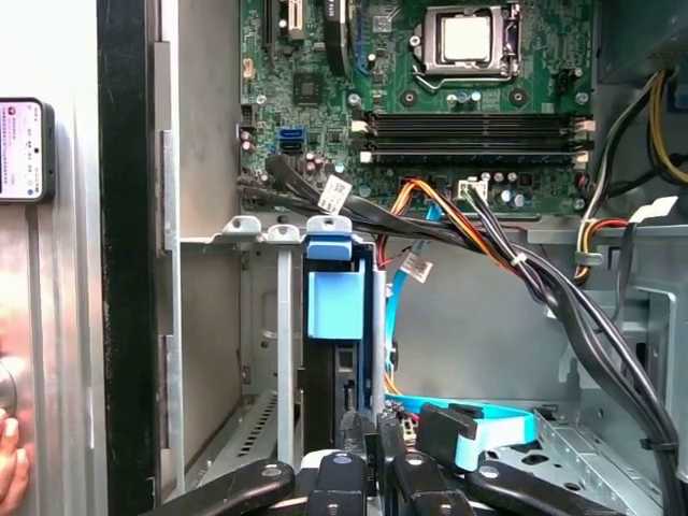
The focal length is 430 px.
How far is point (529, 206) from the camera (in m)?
0.298
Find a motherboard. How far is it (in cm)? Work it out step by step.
Position in the image: (457, 96)
Endpoints: (242, 109), (591, 109)
Size in pixels = 591 − 242 = 349 px
Actual size ≈ 24.2 cm
Distance from the camera = focal length × actual size ÷ size in pixels = 430 × 24.2 ÷ 349 = 29.8 cm
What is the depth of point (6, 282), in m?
0.336
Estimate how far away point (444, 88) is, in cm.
29.4
